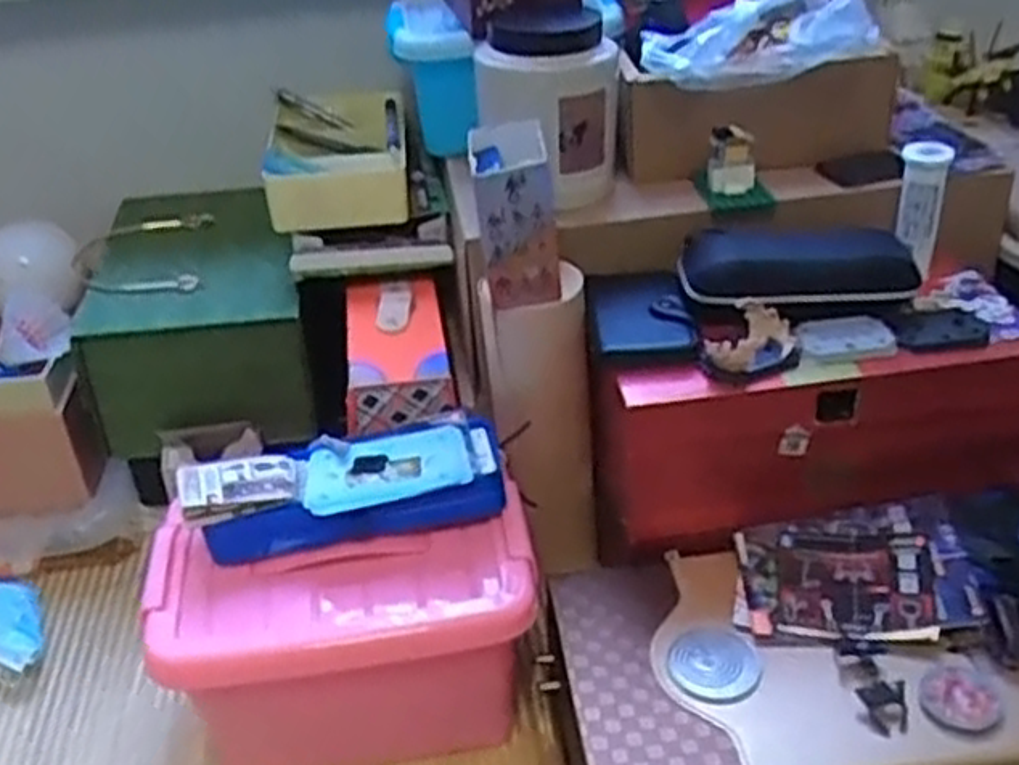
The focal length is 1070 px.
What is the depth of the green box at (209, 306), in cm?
100.7
